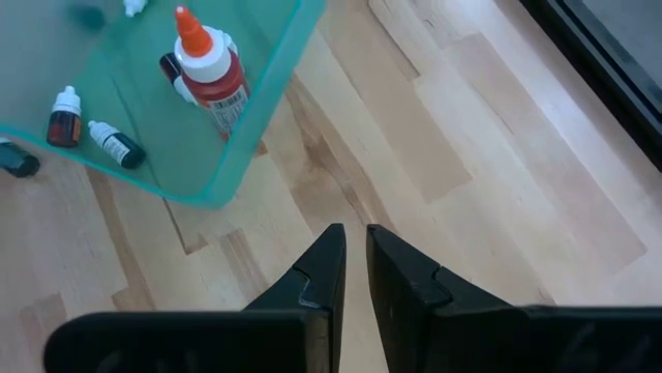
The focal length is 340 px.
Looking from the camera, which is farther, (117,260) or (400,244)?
(117,260)

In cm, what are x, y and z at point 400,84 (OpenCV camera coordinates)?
(6.0, -8.6, 28.6)

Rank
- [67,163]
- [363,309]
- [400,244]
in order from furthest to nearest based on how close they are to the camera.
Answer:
1. [67,163]
2. [363,309]
3. [400,244]

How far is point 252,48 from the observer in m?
0.29

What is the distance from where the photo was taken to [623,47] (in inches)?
11.34

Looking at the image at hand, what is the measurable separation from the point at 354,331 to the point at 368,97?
0.18 metres

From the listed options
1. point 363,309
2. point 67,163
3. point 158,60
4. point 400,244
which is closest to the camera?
point 400,244

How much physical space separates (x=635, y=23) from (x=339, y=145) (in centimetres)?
28.9

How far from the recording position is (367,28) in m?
0.30

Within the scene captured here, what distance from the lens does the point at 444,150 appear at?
0.890 ft

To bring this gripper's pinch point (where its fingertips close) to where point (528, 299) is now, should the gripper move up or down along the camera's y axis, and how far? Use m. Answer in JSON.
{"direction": "down", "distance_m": 0.064}

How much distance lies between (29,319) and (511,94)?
40.3 cm

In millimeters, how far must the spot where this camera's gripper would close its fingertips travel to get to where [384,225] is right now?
149

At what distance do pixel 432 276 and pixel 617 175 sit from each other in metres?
0.29

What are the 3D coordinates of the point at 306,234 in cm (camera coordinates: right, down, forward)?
(-1.7, 3.6, 25.0)

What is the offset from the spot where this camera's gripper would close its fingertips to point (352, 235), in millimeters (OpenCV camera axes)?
(6, 18, 142)

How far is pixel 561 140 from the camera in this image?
277mm

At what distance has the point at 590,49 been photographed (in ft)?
0.93

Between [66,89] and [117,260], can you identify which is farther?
[66,89]

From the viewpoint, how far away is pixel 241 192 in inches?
10.14

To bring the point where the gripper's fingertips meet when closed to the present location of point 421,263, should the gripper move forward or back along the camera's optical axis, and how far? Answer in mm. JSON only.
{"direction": "back", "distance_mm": 30}

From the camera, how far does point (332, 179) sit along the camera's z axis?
0.861ft

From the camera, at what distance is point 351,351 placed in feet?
0.75

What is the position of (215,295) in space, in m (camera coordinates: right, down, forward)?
(-0.080, 0.077, 0.237)

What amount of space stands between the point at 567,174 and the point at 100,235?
0.36 meters

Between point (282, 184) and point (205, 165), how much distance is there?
6.3 cm
